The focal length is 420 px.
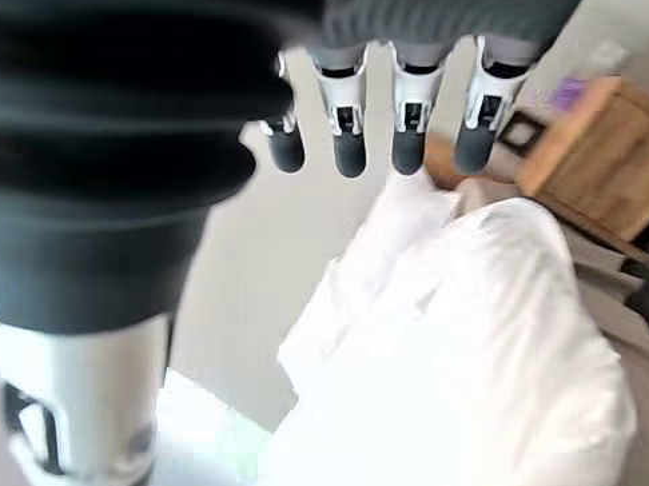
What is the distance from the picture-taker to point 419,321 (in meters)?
0.678

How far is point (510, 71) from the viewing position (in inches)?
4.56

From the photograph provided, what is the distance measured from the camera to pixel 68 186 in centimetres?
5.7

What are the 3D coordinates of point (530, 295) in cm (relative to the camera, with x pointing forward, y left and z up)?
(53.5, -26.7, -6.9)

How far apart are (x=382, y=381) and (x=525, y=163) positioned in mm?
895

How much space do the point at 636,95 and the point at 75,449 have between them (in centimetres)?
116.8

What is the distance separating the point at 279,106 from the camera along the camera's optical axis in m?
0.077

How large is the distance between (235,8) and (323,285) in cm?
132.1

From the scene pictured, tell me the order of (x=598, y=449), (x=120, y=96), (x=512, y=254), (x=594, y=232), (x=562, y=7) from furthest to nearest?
(x=594, y=232)
(x=512, y=254)
(x=598, y=449)
(x=562, y=7)
(x=120, y=96)

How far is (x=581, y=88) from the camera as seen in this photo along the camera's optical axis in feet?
3.687

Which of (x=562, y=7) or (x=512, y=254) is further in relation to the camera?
(x=512, y=254)

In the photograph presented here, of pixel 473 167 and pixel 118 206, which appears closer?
pixel 118 206

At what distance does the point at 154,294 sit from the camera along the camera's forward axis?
3.01 inches

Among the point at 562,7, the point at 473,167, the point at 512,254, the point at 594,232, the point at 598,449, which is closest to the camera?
the point at 562,7

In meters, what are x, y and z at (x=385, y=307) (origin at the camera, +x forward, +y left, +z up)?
(0.856, -0.125, -0.134)

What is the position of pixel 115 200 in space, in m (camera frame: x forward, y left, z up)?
(0.060, 0.029, 0.006)

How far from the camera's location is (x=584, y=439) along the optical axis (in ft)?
1.114

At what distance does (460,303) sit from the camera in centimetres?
59.9

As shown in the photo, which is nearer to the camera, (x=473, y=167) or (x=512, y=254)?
(x=473, y=167)

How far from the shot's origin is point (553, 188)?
3.389ft

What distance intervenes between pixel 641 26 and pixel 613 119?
344 millimetres

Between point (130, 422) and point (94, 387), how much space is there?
39 mm

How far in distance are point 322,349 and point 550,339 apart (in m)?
0.966
